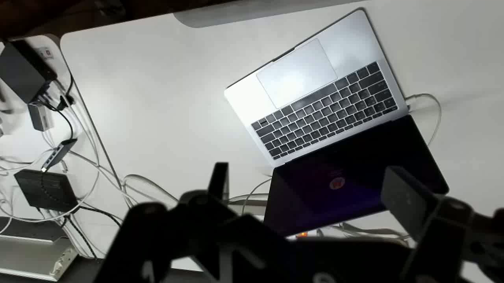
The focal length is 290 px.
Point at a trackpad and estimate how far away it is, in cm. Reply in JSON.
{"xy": [301, 72], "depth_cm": 55.6}
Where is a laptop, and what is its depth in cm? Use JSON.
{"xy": [321, 94], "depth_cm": 56.8}
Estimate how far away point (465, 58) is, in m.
0.48
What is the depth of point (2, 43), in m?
0.67
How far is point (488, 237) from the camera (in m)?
0.11
